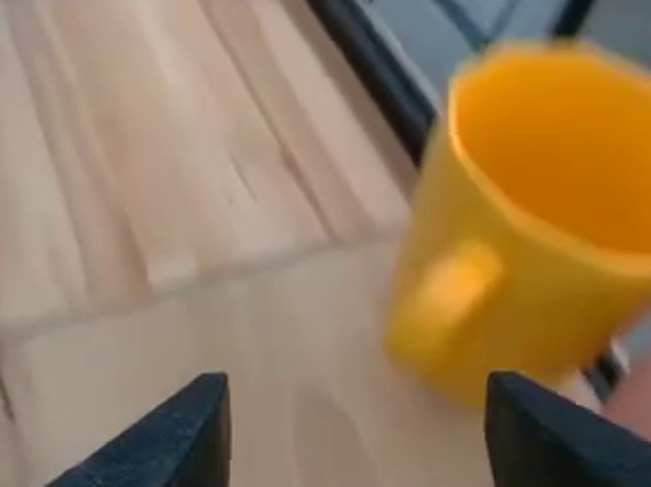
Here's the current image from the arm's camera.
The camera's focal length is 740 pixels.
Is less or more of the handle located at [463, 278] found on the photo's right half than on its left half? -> more
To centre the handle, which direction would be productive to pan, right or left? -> right
